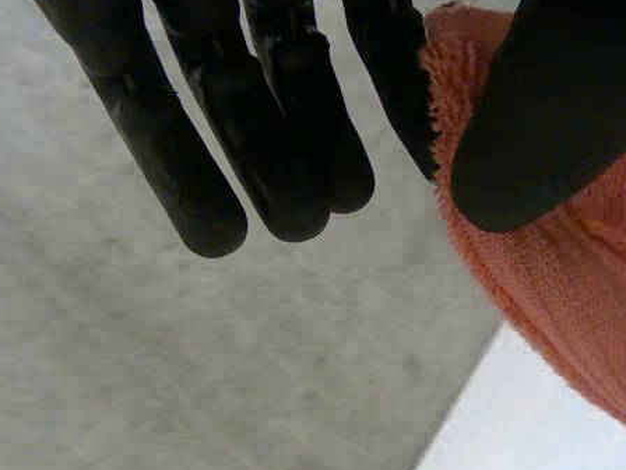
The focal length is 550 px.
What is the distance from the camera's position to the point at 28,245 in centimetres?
56.9

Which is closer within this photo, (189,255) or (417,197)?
(189,255)

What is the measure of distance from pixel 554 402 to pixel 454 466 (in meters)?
0.131

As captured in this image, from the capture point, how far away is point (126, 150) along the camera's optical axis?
2.083 ft

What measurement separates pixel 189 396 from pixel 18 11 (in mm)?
468

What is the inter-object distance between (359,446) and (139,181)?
1.271 ft

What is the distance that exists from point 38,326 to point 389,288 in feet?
1.274

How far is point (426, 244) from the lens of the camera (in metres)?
0.732

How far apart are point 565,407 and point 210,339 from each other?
0.362m

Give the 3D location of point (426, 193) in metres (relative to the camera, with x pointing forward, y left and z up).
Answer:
(0.760, -0.160, 0.058)

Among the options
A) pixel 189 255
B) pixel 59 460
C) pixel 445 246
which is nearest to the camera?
pixel 59 460

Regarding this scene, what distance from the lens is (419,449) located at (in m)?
0.635

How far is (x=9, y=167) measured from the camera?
587 millimetres

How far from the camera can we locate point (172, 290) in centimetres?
60.2

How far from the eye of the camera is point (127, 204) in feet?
2.019

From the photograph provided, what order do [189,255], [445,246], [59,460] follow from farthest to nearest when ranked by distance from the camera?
[445,246], [189,255], [59,460]

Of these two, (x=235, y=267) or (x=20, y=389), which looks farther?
(x=235, y=267)

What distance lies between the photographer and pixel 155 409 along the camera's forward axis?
0.558 meters

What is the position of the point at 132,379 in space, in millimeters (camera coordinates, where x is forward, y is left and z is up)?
(560, 179, -145)

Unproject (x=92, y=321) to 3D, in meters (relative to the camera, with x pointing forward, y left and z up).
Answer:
(0.566, 0.219, -0.086)

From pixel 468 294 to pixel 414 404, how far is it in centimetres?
17.2

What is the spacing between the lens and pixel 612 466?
1.231 feet

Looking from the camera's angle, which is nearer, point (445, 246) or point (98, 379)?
point (98, 379)
